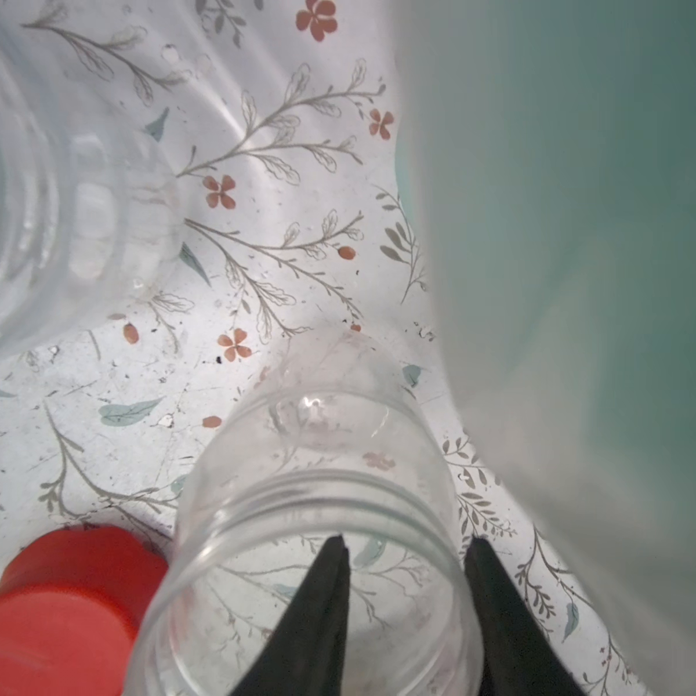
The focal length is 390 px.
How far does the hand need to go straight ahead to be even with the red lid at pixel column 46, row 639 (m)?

0.025 m

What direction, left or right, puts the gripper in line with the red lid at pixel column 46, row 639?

Left

